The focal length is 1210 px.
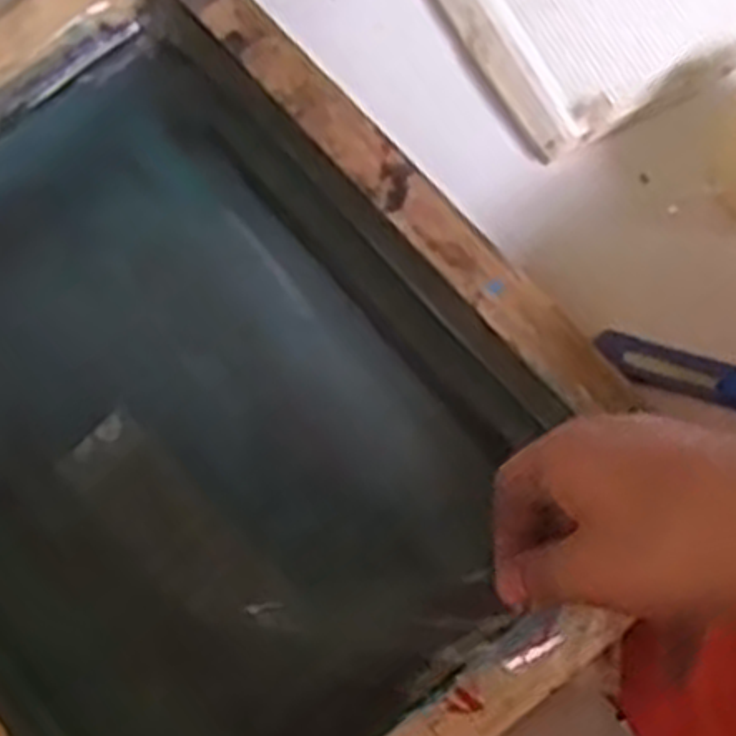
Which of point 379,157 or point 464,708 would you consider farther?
point 379,157

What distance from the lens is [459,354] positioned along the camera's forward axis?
650 mm

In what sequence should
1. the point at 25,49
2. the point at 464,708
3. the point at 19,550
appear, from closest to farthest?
the point at 464,708 → the point at 19,550 → the point at 25,49

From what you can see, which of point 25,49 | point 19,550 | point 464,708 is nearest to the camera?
point 464,708

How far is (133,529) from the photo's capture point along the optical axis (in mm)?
609

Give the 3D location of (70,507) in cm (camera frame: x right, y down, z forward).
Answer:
(-15.4, 7.2, 61.3)

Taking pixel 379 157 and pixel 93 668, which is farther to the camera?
pixel 379 157

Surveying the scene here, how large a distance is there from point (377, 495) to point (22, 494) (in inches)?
7.30

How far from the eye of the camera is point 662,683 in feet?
1.837

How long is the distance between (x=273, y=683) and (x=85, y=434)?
0.164 meters

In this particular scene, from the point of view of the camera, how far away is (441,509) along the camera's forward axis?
24.48 inches

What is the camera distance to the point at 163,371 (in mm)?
642

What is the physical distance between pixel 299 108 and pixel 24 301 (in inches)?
7.05

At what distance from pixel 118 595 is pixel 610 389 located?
0.264 metres

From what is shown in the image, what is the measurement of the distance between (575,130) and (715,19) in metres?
0.106

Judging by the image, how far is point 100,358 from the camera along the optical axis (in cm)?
64.0

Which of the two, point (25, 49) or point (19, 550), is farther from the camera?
point (25, 49)

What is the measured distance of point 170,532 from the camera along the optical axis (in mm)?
609

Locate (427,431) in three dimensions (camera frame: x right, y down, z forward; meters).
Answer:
(0.031, 0.034, 0.637)

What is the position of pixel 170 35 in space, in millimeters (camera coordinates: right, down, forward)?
(-113, -186, 703)

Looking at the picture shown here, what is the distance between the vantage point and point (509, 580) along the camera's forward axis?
0.458 meters

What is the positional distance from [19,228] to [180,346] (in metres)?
0.112

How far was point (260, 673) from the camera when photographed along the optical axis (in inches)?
22.91
